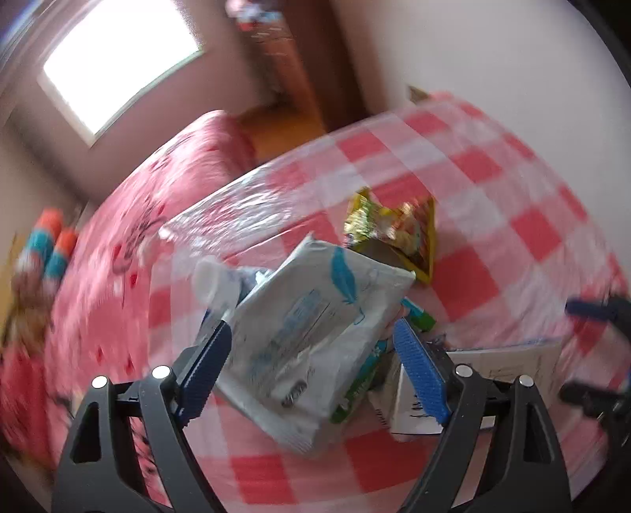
- For the spot at [262, 74] and the spot at [372, 455], how much farther from the camera is the first?
- The spot at [262, 74] is farther by 1.607m.
- Is the separation between the spot at [296, 307] and the camera under 0.1m?
- no
- Give the range difference of the spot at [308, 55] relative to the spot at [447, 363].
- Roughly 0.873m.
- Let me know the depth of the spot at [408, 229].
- I'd estimate 0.187m.
- Could you check if the spot at [410, 102] is closer to the camera than 2m?
- yes
- Roughly how far is the spot at [372, 455] from the spot at [410, 102] in the actual scene?
- Approximately 1.213m.
- Judging from the image, how far is the spot at [308, 55] from the spot at [447, 363]?
- Around 1.413m.
